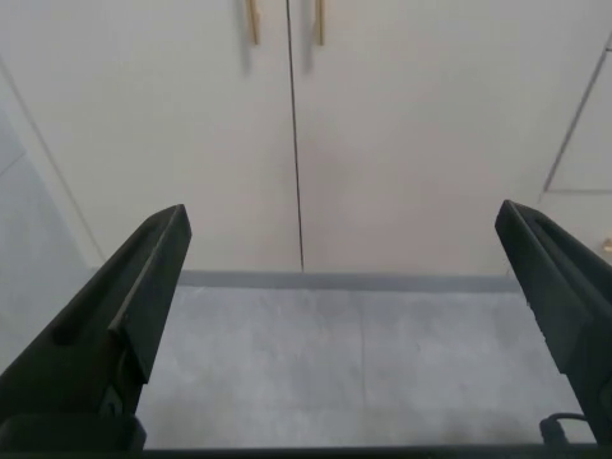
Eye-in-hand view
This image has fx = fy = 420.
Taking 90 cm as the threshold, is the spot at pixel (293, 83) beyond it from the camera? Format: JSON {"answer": false}
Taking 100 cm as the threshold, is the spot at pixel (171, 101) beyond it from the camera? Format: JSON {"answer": false}
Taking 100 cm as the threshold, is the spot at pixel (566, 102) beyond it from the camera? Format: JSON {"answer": false}
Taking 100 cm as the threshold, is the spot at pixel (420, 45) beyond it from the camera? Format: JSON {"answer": false}
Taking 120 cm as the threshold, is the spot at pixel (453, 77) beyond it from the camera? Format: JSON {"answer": false}
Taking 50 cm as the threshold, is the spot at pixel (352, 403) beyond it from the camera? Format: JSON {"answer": true}
